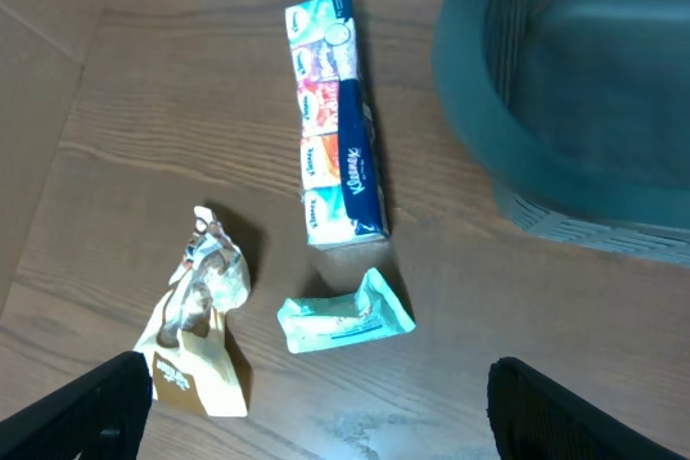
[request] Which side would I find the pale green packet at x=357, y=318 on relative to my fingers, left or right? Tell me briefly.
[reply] Right.
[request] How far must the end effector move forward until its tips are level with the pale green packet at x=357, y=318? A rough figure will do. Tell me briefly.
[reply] 23 centimeters.
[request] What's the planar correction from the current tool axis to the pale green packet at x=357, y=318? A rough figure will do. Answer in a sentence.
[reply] It's 3 centimeters to the right and 16 centimeters down in the gripper's frame.
